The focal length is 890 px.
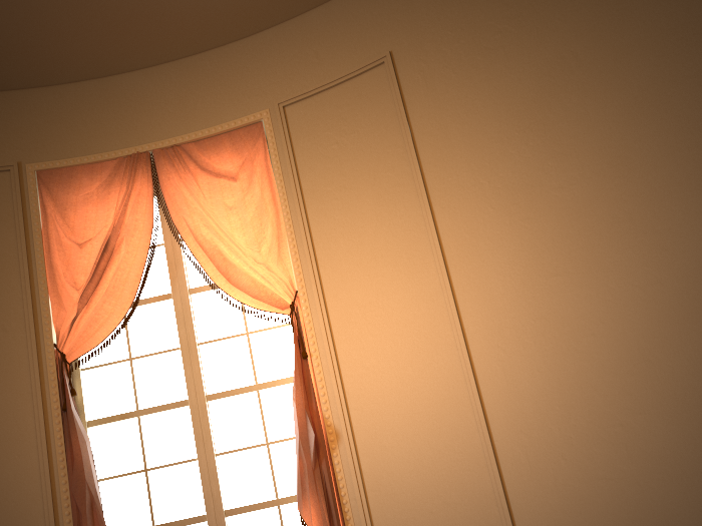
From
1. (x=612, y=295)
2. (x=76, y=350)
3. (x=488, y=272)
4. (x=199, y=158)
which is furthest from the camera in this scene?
(x=199, y=158)

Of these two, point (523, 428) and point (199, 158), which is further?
point (199, 158)

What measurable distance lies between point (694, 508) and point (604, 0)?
2.23 metres

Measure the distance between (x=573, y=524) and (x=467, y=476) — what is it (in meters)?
0.52

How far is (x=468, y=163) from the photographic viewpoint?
14.4 feet

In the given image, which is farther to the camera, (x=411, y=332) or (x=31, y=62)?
(x=31, y=62)

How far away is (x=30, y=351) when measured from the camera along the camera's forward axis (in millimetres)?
4550

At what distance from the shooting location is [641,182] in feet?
12.5

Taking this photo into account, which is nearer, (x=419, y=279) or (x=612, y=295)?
(x=612, y=295)

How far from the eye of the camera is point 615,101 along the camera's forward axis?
3.96 meters

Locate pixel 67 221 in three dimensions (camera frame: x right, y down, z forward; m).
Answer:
(-1.56, -0.22, 4.90)

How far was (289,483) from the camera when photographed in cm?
449

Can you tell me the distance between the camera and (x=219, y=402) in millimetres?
4683

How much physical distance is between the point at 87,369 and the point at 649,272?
9.62 feet

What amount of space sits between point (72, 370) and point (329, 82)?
2043 mm

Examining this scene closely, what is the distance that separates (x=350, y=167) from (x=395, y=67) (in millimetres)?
573

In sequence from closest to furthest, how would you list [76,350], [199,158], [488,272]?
[488,272] < [76,350] < [199,158]

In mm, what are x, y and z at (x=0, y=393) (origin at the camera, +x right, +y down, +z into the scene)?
(-1778, 660, 4449)

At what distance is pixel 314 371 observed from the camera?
443 centimetres

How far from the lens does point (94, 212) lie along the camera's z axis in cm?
493

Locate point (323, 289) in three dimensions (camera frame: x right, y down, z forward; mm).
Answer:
(-142, 135, 4558)

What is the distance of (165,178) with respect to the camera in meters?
4.96

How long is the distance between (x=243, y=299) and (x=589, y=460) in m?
1.95
